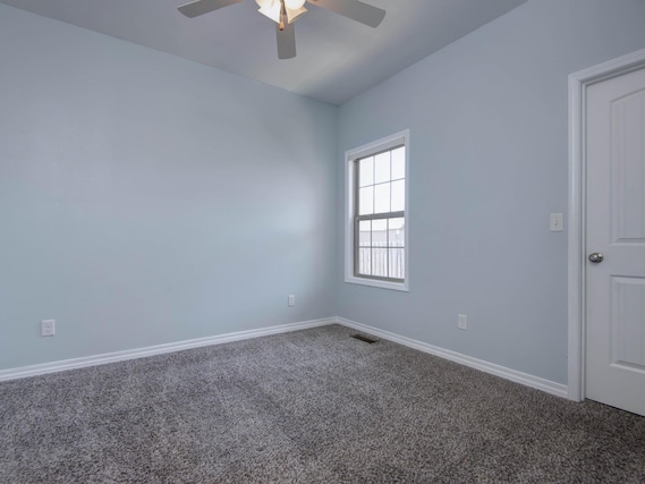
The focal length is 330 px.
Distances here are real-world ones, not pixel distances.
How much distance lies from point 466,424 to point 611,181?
1625 millimetres

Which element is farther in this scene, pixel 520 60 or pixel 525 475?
pixel 520 60

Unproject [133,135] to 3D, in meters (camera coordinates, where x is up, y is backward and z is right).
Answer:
(0.92, -2.91, -1.62)

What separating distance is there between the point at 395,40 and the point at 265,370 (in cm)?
284

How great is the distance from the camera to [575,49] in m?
1.99

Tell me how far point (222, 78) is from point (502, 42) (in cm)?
249

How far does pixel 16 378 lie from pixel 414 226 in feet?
10.9

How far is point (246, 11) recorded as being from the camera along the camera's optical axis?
2.43 meters

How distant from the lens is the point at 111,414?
6.37 feet

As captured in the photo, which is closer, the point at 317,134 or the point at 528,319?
the point at 528,319

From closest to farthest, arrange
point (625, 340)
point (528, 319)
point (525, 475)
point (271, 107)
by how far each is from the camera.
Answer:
1. point (525, 475)
2. point (625, 340)
3. point (528, 319)
4. point (271, 107)

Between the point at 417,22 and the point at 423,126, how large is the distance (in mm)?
817

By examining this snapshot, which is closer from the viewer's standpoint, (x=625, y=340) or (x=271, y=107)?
(x=625, y=340)

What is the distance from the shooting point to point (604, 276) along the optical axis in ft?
6.29

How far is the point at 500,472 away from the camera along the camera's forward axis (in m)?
1.38

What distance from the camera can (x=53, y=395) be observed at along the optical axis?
2.19 metres

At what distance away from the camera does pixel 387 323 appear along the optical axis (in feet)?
11.0

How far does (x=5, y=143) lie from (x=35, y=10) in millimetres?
1010

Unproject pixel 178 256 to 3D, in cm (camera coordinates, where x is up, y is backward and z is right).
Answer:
(-14, -310, -132)

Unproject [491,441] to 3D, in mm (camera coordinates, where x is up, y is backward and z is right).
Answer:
(-976, -1593, 828)

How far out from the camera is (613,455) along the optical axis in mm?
1466

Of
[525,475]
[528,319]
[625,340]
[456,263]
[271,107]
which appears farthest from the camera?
[271,107]

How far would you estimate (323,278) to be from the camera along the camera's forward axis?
13.1 feet
